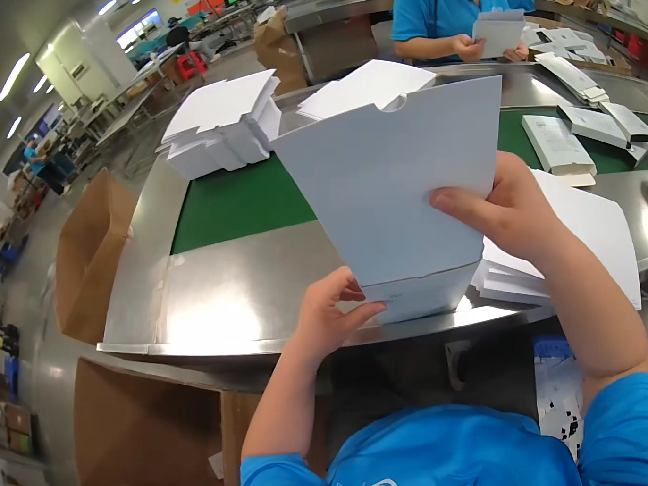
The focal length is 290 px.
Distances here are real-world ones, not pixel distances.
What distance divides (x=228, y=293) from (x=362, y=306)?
32.4cm

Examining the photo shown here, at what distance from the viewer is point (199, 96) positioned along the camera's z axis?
0.653 meters

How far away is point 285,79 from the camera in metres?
1.930

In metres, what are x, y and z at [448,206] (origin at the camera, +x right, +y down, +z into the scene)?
(0.076, -0.023, 0.164)

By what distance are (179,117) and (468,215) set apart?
29.24 inches

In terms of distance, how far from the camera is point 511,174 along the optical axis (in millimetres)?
155

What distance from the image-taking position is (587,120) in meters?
0.416

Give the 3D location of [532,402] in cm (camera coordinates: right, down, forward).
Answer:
(42.2, 32.8, 41.0)

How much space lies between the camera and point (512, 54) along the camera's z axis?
504 mm

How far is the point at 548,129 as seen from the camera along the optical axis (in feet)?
1.544

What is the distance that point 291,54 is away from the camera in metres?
1.831

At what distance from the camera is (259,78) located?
0.574 metres

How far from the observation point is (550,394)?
2.220ft

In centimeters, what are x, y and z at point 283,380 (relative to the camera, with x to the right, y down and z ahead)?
(-4.9, 15.9, 30.9)
